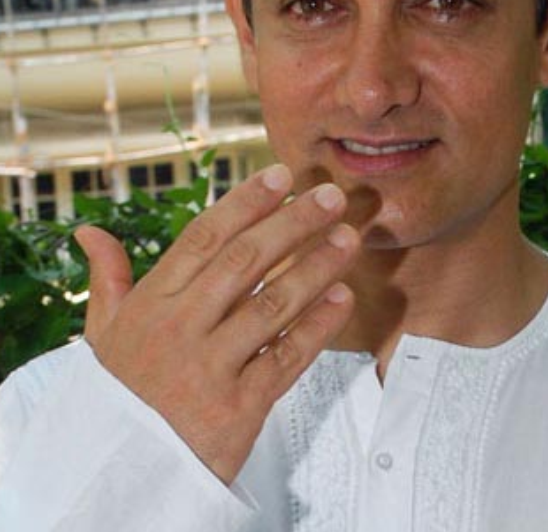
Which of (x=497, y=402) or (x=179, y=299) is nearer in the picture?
(x=179, y=299)

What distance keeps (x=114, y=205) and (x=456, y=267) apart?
1778mm

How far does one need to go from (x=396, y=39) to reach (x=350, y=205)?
0.58 ft

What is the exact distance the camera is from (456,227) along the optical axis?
63.8 inches

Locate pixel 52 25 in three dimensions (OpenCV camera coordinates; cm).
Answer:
(-278, -302, 1960)

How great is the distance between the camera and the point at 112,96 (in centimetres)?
1906

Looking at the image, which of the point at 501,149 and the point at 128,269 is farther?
the point at 501,149

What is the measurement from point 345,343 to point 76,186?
1980 centimetres

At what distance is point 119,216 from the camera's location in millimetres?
3314

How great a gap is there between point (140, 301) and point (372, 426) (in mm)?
442

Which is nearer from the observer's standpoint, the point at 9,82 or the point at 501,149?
the point at 501,149

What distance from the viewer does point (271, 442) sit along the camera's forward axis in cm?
162

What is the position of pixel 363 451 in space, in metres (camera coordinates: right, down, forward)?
(0.09, 0.20, 1.59)

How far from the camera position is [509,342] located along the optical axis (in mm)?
1668

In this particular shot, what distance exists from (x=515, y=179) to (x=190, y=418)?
0.60 meters

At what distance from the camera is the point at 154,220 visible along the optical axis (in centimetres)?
321

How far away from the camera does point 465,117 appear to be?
5.24ft

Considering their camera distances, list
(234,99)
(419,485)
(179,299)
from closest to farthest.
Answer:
(179,299) → (419,485) → (234,99)

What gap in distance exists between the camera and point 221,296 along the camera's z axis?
3.98 feet

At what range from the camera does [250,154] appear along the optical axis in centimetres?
1969

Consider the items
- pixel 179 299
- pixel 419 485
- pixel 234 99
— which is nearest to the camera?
pixel 179 299

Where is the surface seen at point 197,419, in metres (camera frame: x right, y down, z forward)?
(-0.06, 0.13, 1.25)

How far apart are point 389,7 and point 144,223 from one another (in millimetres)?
1692
